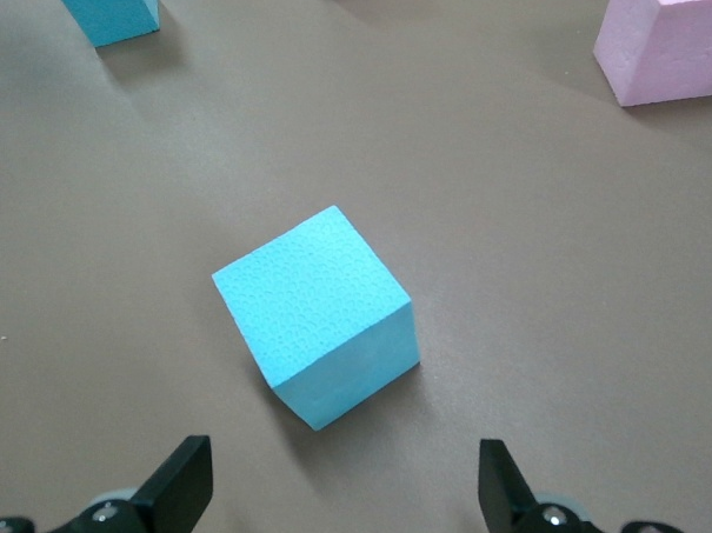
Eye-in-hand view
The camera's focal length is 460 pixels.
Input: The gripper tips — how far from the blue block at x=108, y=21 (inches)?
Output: 16.6
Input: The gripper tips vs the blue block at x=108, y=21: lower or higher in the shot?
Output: lower
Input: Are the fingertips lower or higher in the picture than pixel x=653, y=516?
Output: higher
